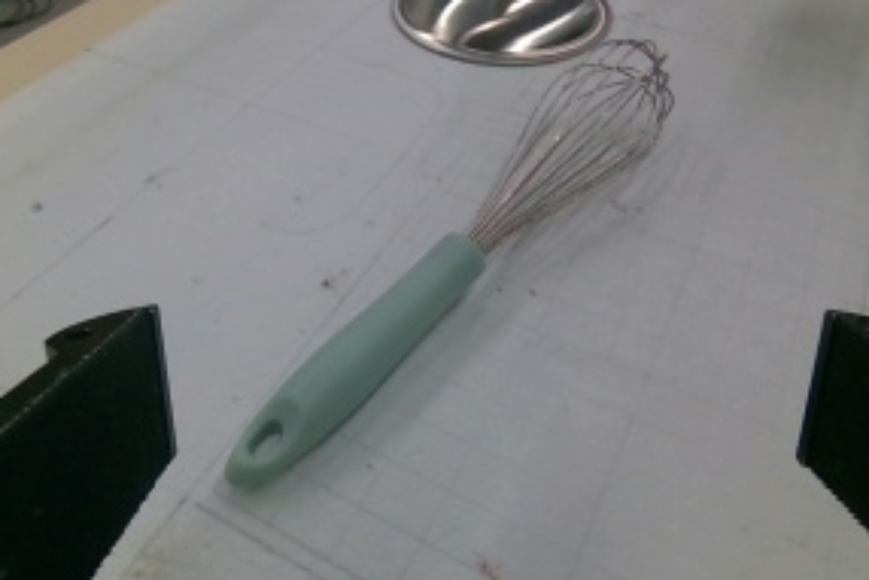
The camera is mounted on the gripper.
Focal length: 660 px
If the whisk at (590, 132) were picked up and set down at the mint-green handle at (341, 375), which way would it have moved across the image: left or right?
left

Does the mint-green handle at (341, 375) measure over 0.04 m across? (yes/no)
no

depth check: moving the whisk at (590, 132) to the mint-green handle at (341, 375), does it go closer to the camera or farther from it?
closer

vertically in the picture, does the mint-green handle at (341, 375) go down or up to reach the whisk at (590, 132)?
up

